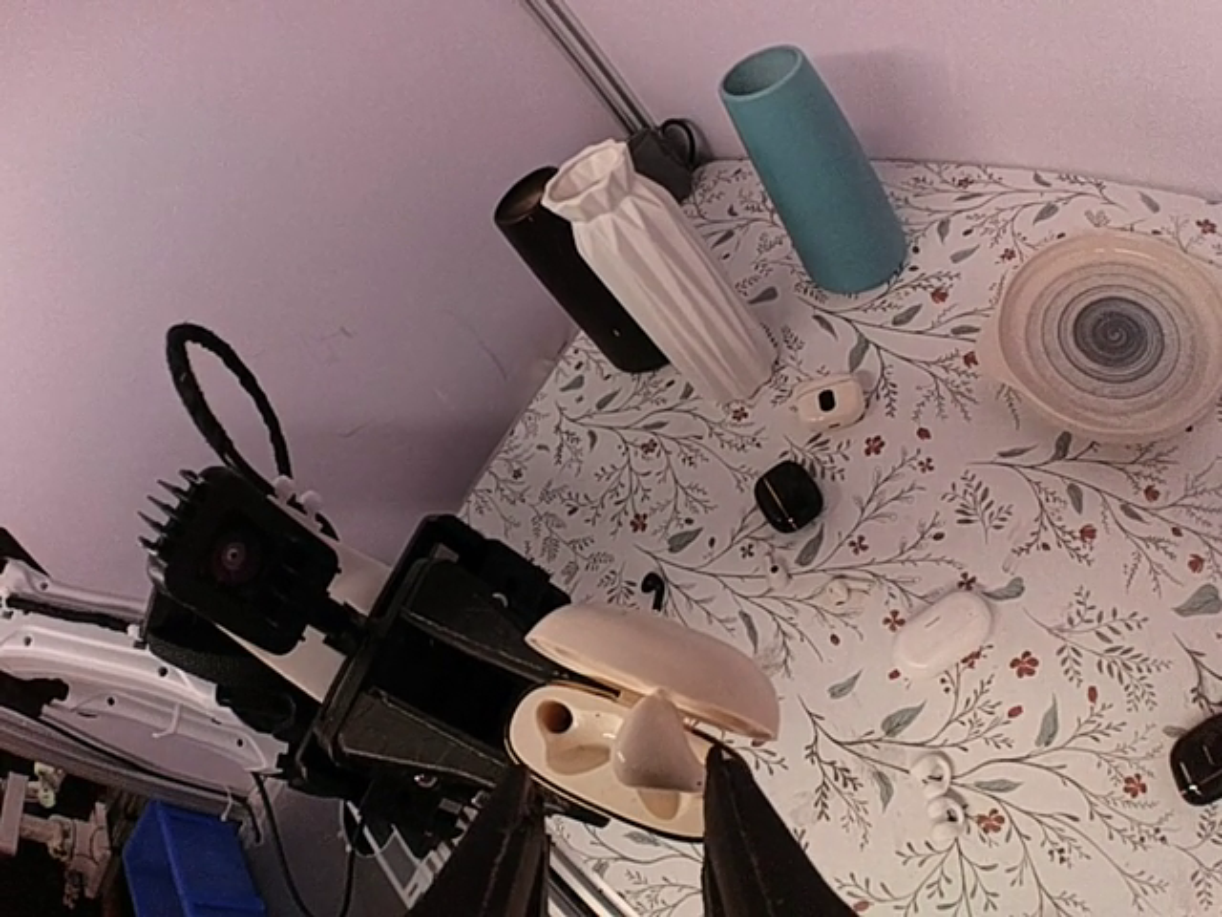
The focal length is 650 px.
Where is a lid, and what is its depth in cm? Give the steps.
Position in the image: (638, 654)
Endpoints: (545, 618), (778, 705)
Size in the image = √((778 - 545)² + (705 - 618)²) = 249 px
Physical size ≈ 4.7 cm
Distance = focal length × physical size / size in the image = 650 × 4.7 / 249 = 12.3 cm
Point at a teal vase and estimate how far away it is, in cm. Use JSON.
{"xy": [804, 148], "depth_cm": 42.2}
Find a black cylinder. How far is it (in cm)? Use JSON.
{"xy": [541, 237], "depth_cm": 51.1}
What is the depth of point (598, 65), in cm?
70.7
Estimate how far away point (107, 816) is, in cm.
89.0
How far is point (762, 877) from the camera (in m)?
0.06
